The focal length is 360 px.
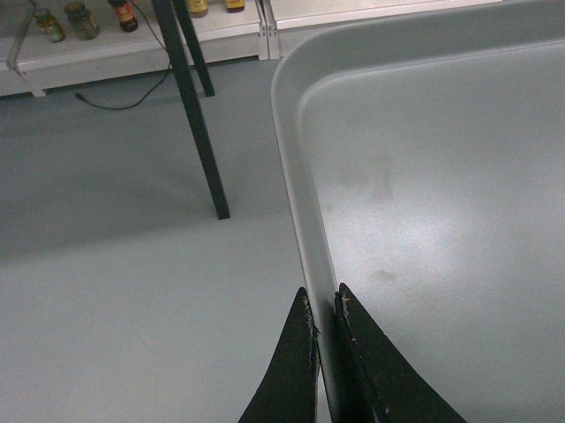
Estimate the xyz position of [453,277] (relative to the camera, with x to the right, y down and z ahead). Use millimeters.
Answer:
(49, 17, 103)

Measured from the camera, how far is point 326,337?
0.089m

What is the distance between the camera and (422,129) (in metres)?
0.129

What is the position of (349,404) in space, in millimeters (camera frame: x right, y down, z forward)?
(15, 44, 82)

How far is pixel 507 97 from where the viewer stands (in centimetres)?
13.5

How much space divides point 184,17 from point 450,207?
1119 mm

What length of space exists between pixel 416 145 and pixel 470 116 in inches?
1.00

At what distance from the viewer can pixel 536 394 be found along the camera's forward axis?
0.323 feet

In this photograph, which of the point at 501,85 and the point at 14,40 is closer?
the point at 501,85

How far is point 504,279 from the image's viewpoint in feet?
0.359

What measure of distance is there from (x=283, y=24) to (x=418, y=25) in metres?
1.358

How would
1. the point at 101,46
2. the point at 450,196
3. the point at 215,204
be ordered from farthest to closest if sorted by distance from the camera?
1. the point at 101,46
2. the point at 215,204
3. the point at 450,196

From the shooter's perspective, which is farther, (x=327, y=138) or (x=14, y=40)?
(x=14, y=40)

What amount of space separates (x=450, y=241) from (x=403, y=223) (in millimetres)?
15

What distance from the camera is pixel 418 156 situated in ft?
0.406

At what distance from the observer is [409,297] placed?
10.3 centimetres

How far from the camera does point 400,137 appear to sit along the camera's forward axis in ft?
0.422
